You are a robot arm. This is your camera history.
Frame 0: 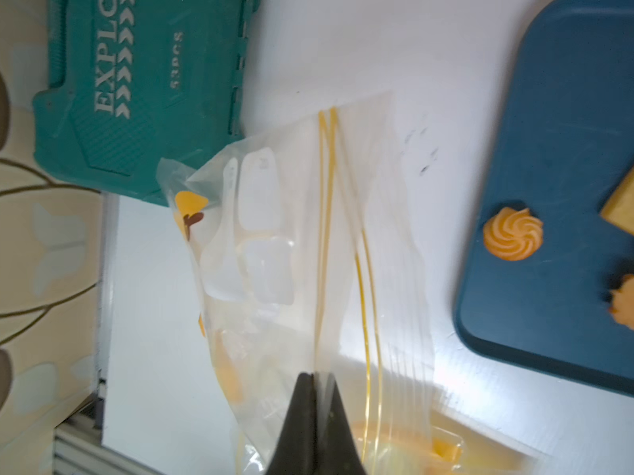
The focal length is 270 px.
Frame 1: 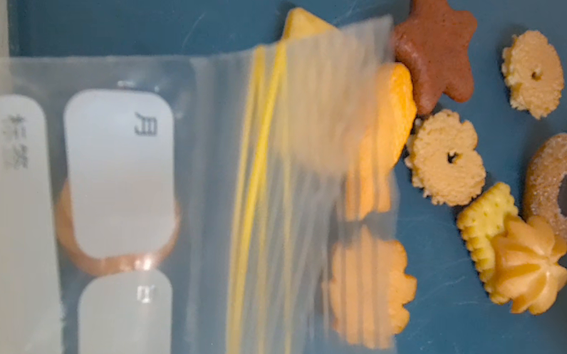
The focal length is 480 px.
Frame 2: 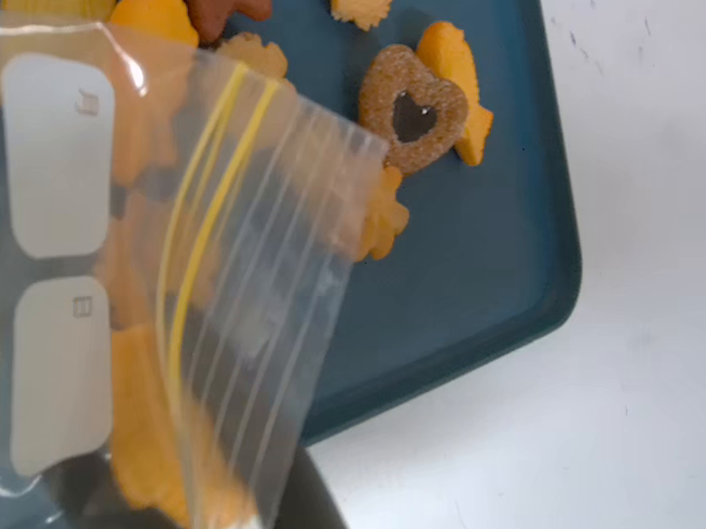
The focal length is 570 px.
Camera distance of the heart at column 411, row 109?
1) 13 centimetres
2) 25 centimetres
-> 2
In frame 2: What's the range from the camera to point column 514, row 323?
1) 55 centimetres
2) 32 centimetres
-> 2
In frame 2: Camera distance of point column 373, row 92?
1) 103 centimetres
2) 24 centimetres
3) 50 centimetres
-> 2
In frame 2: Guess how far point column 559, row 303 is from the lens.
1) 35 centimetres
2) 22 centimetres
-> 1
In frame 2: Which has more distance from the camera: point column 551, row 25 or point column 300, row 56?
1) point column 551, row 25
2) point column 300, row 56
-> 1
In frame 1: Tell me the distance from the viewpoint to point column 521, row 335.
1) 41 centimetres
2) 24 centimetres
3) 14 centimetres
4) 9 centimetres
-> 2
